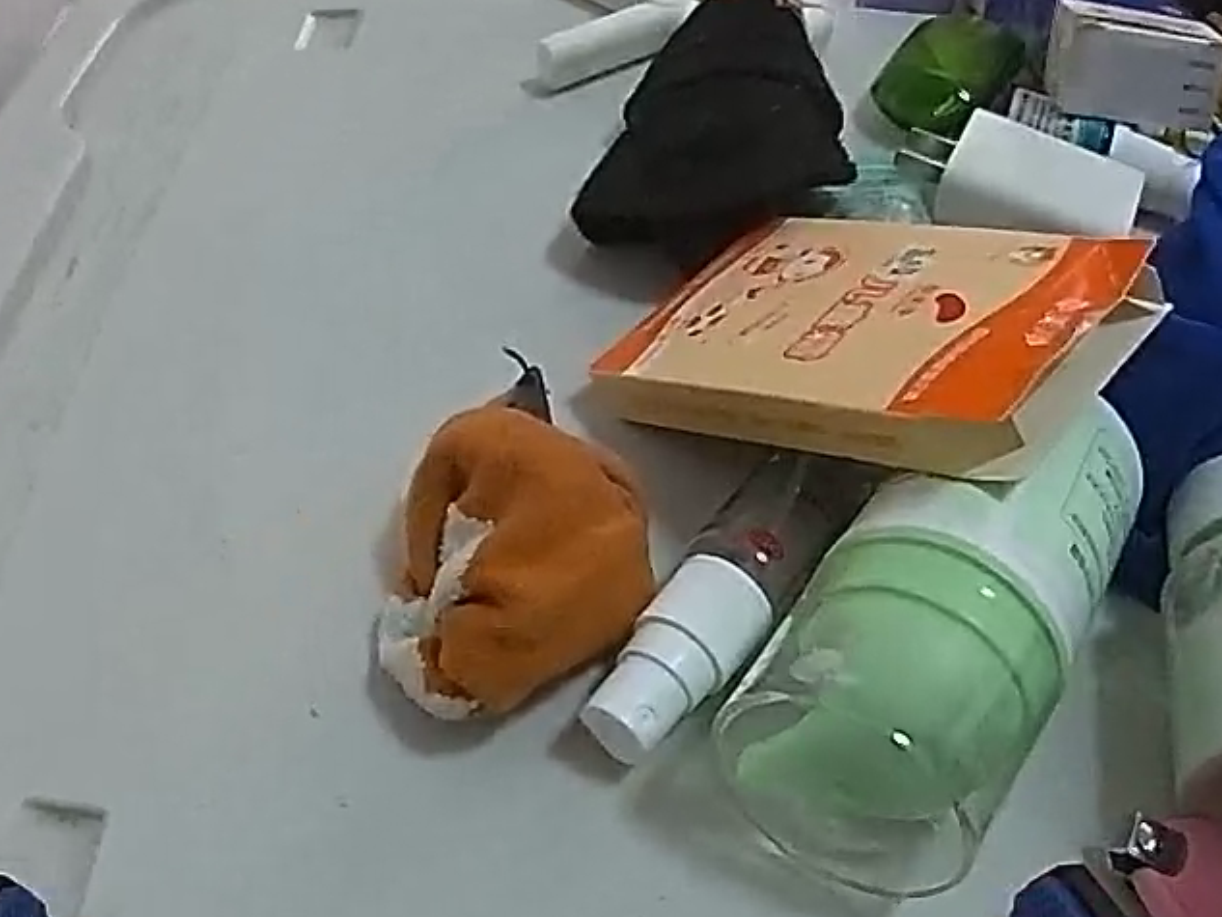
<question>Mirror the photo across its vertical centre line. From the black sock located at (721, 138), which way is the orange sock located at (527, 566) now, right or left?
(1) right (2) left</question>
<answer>1</answer>
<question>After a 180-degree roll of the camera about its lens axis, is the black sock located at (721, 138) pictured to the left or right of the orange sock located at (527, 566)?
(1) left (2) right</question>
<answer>1</answer>
